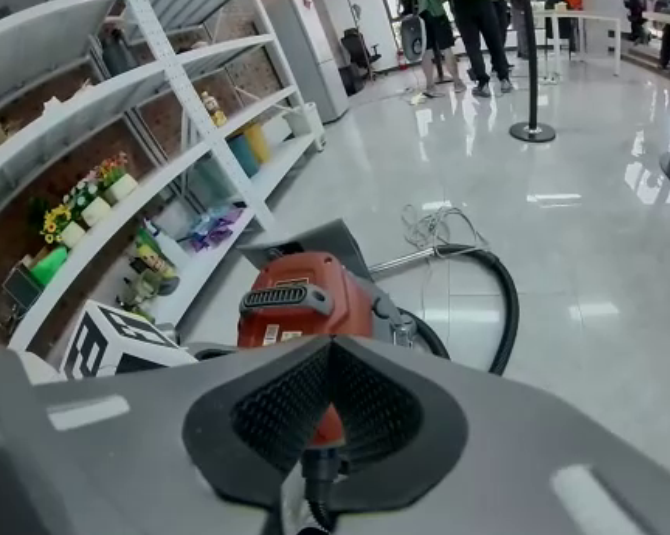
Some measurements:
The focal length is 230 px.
From where the picture was taken, the spot at pixel (242, 262) is about one hundred sixteen centimetres away.
The spot at pixel (290, 123) is at a depth of one hundred seventy-four centimetres.
The distance between the lens and the spot at pixel (352, 131) is one hundred ninety-five centimetres.
The depth of the spot at pixel (328, 67) is two hundred one centimetres.
